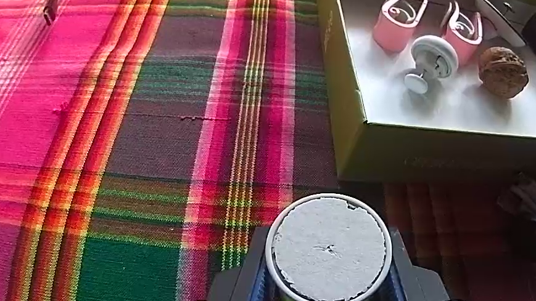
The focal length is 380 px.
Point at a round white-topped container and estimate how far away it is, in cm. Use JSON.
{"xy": [326, 252], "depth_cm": 9.8}
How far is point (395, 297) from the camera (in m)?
0.087
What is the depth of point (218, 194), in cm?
13.6
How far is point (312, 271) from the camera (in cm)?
9.5
